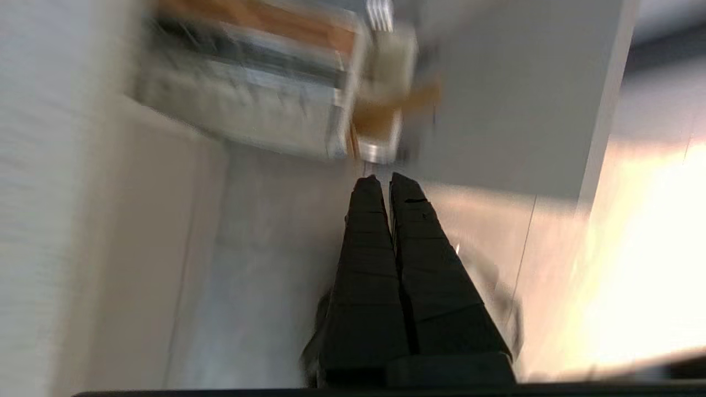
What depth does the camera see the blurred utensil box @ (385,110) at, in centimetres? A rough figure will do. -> 51
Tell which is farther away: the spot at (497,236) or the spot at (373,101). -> spot at (497,236)
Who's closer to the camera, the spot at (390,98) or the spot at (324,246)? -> spot at (390,98)
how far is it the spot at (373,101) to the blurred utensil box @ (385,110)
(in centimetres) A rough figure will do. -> 2
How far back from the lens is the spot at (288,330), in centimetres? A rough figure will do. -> 106
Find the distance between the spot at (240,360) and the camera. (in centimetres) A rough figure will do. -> 104
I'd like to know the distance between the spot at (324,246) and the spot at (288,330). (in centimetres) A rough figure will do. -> 27
